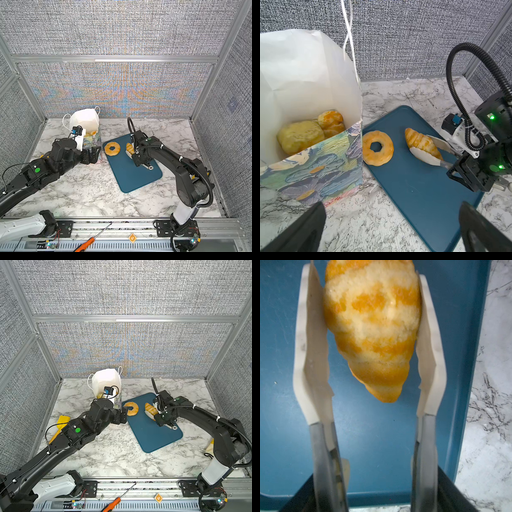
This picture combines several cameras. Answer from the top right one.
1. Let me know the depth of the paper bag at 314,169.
17.4 cm
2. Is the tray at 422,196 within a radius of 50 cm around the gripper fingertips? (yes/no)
yes
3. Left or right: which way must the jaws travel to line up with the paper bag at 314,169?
left
